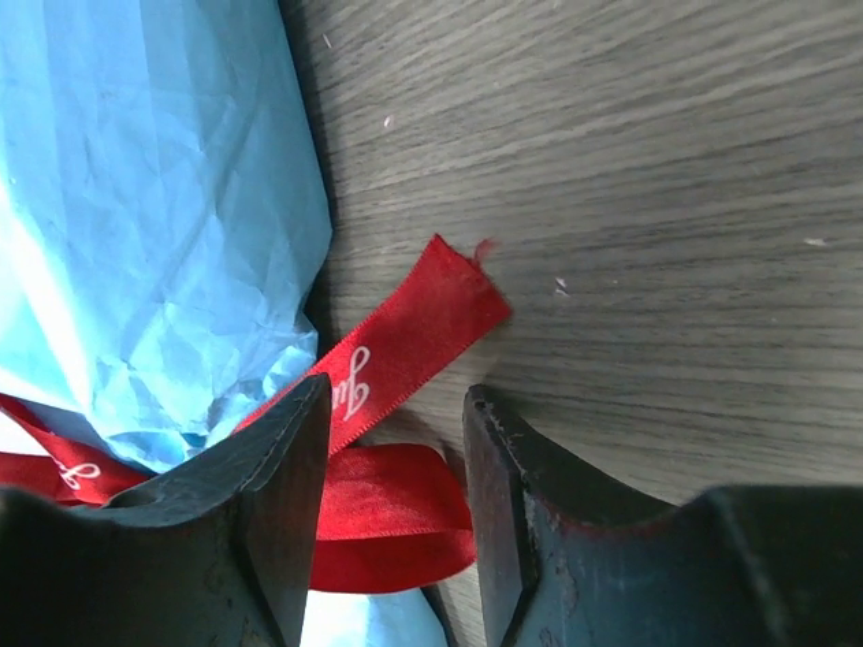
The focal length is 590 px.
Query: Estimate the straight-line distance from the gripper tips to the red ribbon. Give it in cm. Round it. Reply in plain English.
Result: The distance from the fingertips to the red ribbon is 5 centimetres.
